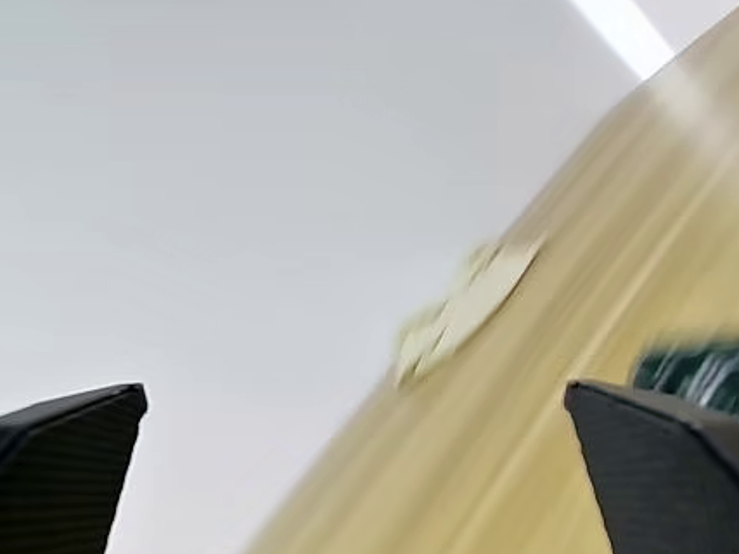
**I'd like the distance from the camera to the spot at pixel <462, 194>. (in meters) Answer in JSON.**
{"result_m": 0.770}

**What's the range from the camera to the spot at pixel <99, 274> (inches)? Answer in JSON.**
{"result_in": 22.8}

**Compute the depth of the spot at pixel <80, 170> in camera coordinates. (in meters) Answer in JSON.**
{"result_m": 0.597}

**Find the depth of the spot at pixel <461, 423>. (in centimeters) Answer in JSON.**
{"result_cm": 43.4}

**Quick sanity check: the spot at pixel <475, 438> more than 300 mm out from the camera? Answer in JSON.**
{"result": true}

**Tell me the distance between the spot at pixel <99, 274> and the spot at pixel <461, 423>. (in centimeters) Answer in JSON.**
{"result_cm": 42.7}

